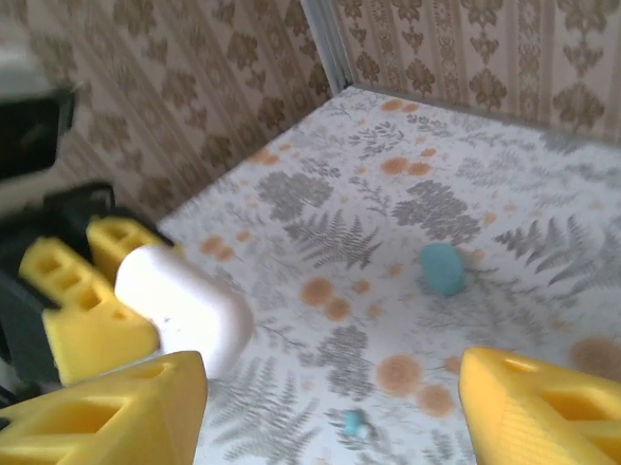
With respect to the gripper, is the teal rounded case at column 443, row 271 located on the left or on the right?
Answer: Looks like right.
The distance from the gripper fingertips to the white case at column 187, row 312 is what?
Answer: 8.1 cm, roughly.
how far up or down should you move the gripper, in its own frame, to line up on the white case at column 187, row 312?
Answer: It's 2.8 cm down in the gripper's frame.
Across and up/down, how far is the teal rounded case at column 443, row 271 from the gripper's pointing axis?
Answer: You'd move 12.3 cm right and 17.0 cm down.
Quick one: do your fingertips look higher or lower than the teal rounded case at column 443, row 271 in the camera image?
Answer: The fingertips are lower in the camera image.
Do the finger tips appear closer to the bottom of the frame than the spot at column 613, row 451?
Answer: No.
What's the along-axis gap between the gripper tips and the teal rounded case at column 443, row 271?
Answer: 29.7 cm forward.
